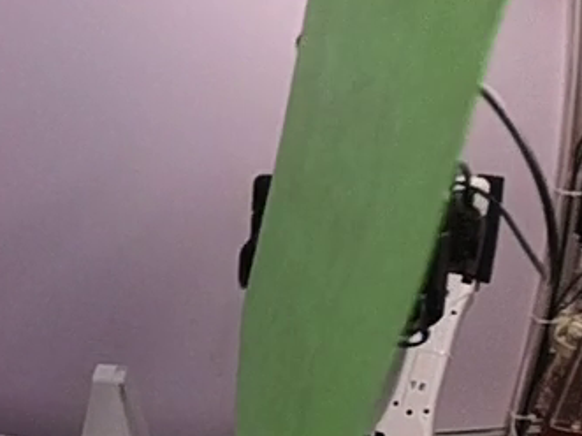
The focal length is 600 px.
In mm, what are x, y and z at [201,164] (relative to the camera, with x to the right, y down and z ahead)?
(-112, -67, 739)

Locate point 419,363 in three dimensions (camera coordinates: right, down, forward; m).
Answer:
(0.136, 0.150, 0.607)

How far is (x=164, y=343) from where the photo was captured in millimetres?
795

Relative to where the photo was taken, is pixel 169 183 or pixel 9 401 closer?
pixel 169 183

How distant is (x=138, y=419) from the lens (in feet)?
2.154

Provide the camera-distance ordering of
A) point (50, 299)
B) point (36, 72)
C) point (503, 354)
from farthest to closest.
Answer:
point (503, 354) > point (50, 299) > point (36, 72)

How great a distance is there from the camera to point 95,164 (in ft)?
2.401

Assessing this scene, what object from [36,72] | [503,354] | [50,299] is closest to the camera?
[36,72]

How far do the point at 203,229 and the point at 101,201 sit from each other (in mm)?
137

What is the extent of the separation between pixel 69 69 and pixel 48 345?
388 millimetres

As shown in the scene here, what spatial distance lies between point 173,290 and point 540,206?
20.15 inches

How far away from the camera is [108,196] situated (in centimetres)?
74.2

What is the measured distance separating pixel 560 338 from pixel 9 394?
82.2 centimetres

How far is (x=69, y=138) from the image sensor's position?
0.721 m

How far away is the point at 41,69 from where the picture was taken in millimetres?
698

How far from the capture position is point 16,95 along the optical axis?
2.309 feet

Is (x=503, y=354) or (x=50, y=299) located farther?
(x=503, y=354)

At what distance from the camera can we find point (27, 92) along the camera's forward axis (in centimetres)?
70.4

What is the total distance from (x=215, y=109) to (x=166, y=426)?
1.503 feet

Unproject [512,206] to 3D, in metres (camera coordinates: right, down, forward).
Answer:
(0.302, -0.013, 0.782)

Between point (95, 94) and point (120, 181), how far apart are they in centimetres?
11.7

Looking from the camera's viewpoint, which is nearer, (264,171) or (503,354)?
(264,171)

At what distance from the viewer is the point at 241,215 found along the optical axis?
756 mm
